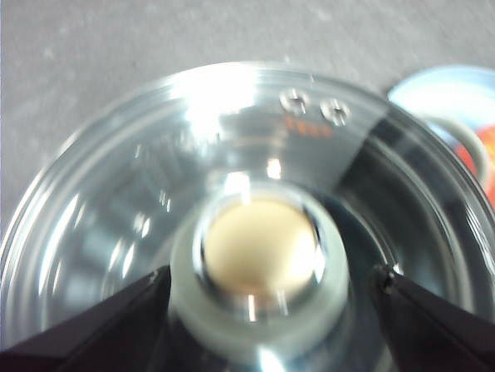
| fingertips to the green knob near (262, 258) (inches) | 0.4 |
